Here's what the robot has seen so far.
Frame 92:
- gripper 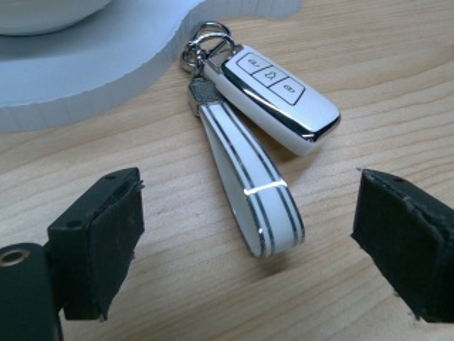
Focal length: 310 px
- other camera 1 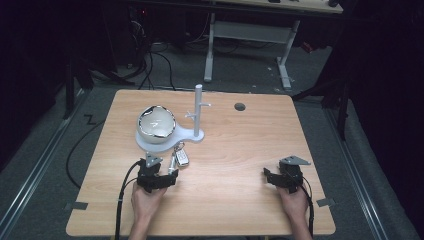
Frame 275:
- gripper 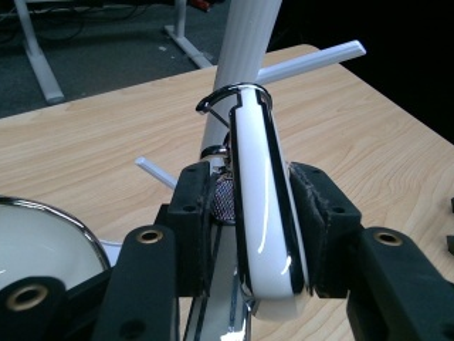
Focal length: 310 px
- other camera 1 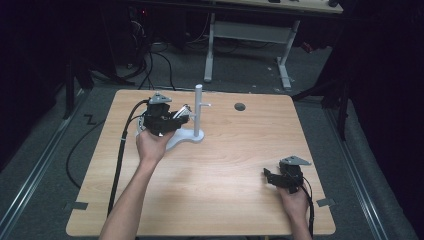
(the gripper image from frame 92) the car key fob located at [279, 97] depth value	0.133 m
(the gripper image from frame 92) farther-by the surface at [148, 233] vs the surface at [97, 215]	0.051 m
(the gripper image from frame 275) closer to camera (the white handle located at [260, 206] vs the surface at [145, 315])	the surface at [145, 315]
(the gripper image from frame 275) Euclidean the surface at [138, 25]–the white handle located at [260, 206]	2.021 m
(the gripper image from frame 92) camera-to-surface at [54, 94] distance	0.128 m
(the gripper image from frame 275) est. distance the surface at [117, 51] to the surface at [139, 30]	0.273 m
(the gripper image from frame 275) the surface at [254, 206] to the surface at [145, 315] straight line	0.042 m
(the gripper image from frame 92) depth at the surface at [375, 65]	0.193 m
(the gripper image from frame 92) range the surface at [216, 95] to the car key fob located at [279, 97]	0.031 m
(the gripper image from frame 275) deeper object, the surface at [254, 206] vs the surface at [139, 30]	the surface at [139, 30]
